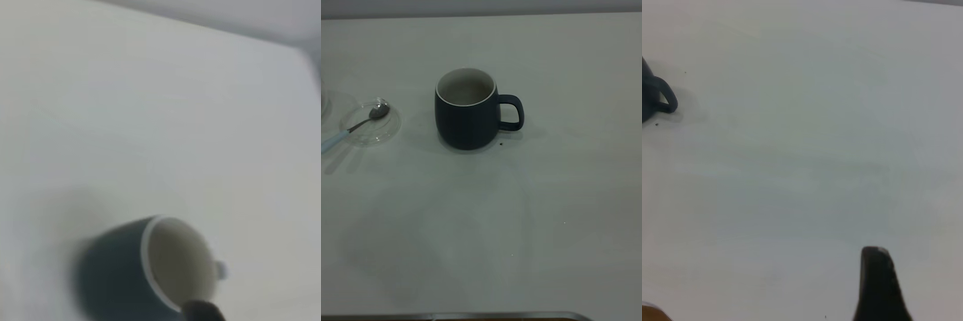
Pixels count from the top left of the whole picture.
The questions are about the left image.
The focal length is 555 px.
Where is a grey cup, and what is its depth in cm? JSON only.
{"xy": [130, 278], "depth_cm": 40.8}
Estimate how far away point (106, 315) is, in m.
0.44
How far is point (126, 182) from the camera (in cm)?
55.3
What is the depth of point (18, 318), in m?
0.44
